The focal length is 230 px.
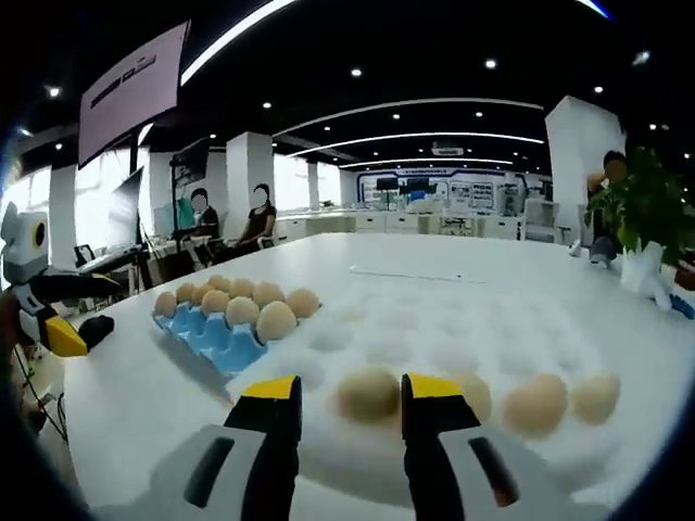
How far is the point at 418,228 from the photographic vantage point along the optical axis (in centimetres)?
261.8

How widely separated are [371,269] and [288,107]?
418.4cm

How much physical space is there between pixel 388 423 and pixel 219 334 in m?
0.191

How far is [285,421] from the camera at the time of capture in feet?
0.205

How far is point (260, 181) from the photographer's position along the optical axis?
4180 millimetres

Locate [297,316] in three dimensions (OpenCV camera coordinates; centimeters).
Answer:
(-6.0, 5.2, 24.5)

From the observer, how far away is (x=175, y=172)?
1.347 m

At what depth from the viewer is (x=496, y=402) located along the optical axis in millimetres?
100

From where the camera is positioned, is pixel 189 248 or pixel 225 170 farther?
pixel 225 170

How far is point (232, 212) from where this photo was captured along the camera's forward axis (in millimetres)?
4196

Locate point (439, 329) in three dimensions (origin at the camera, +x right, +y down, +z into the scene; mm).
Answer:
(81, 56, 196)

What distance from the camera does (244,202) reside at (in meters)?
4.003

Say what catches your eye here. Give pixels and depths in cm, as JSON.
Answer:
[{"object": "white tray", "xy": [478, 326], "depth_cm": 19.1}, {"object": "egg", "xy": [367, 393], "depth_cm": 11.4}]

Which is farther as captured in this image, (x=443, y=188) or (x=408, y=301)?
(x=443, y=188)

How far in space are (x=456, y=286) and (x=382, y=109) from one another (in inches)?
178.04

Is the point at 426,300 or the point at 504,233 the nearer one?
the point at 426,300

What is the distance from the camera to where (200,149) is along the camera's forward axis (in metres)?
1.301

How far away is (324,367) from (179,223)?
1.906 m
